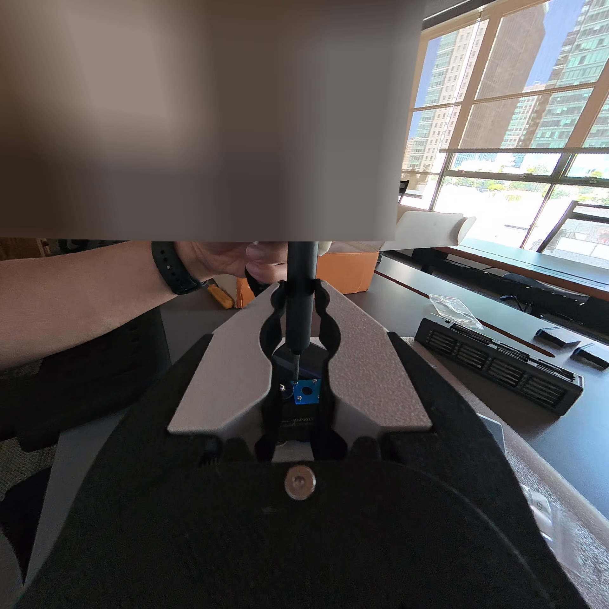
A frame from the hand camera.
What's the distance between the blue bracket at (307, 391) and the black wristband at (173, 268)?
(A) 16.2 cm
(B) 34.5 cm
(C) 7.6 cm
(A)
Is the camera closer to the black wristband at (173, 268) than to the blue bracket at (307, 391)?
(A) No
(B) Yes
(A)
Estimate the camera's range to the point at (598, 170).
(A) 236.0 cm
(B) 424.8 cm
(A)
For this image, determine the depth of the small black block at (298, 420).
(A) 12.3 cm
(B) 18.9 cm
(B)
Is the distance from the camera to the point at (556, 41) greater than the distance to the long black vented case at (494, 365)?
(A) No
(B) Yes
(B)
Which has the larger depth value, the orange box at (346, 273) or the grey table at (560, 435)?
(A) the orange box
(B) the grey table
(A)
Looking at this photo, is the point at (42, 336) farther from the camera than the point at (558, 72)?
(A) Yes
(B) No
(B)
